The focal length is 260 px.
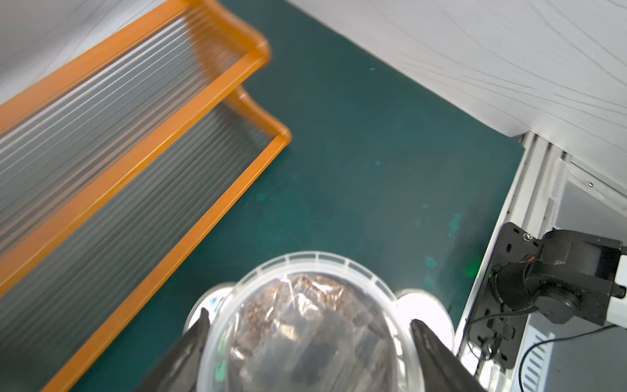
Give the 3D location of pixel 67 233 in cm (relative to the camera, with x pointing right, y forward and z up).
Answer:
(-21.1, 22.1, -3.0)

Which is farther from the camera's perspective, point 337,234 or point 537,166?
point 537,166

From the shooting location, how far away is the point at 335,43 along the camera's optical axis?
54.4cm

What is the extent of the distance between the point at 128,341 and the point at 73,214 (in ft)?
0.622

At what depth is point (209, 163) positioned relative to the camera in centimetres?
41.6

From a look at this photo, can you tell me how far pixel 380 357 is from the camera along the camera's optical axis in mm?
78

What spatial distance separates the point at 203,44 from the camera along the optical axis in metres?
0.307

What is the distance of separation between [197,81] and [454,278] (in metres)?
0.441

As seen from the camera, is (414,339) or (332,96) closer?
(414,339)

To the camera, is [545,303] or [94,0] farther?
[94,0]

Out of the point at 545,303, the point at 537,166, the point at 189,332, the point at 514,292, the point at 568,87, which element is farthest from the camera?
the point at 537,166

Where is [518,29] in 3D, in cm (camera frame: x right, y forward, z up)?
(33.1, 41.5, 25.2)

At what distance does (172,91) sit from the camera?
0.933ft

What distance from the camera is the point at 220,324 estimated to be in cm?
7.6

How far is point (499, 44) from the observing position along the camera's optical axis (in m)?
0.443

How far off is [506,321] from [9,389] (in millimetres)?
631

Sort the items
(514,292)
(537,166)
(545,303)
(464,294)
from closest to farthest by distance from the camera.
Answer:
1. (545,303)
2. (514,292)
3. (464,294)
4. (537,166)

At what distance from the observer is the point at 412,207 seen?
439 millimetres

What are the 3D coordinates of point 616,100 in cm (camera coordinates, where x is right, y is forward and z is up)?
(47.9, 41.1, 14.2)

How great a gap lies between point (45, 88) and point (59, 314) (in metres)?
0.255

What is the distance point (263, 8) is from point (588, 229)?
0.745 metres

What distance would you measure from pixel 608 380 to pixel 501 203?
262 mm

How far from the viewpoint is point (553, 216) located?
46.6cm
